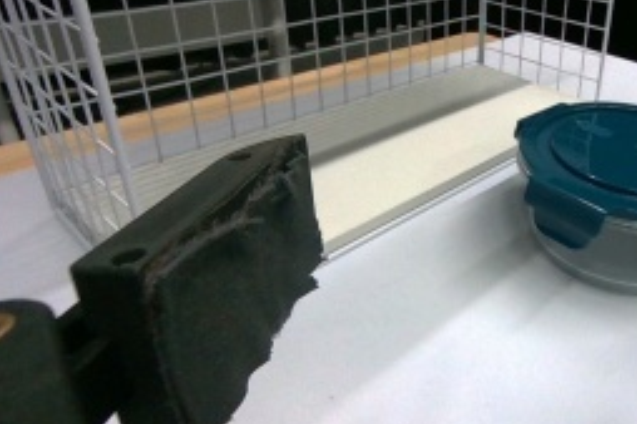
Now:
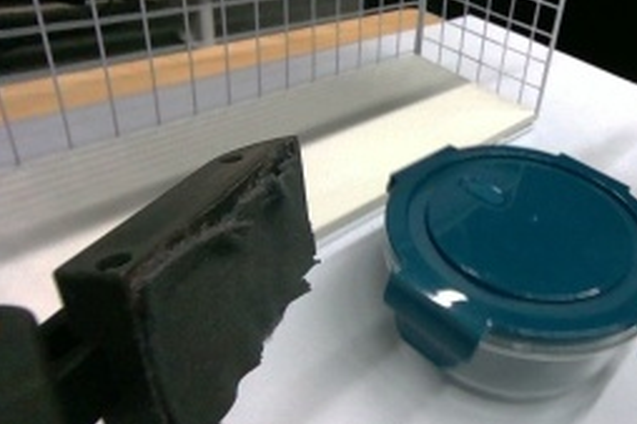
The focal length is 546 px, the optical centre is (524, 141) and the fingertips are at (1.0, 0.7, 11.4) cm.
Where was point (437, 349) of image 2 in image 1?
[570, 231]
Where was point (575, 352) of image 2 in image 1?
out of view
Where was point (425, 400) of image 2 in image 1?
[558, 290]
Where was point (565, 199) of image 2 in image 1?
out of view
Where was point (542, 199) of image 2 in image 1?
out of view
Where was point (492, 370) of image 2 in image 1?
[614, 251]
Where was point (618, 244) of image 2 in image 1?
out of view
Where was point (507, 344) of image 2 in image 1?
[626, 224]
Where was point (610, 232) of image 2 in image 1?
out of view
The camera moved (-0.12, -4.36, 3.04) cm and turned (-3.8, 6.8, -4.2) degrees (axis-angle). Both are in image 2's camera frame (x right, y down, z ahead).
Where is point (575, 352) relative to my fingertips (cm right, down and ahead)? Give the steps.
Match in image 1: out of view, so can't triangulate
Depth by eye ≈ 22.7 cm
Right of the camera = (x − centre x) × depth / focal length = (575 − 524) × 22.7 / 546 = 2.1 cm
Down from the camera = (y − centre y) × depth / focal length = (352 − 141) × 22.7 / 546 = 8.8 cm
Offset = (right, down, depth) − fingertips = (2.1, 8.8, 22.7) − (1.0, 0.7, 11.4) = (1.1, 8.1, 11.3) cm
Would the fingertips close on that exact spot? no
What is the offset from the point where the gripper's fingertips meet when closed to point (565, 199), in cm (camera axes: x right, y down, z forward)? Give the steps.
Match in image 1: out of view, so can't triangulate
Depth by eye ≈ 30.3 cm
Right of the camera = (x − centre x) × depth / focal length = (565 − 524) × 30.3 / 546 = 2.3 cm
Down from the camera = (y − centre y) × depth / focal length = (199 − 141) × 30.3 / 546 = 3.2 cm
Offset = (right, down, depth) − fingertips = (2.3, 3.2, 30.3) − (1.0, 0.7, 11.4) = (1.3, 2.5, 18.9) cm
Would the fingertips close on that exact spot? no
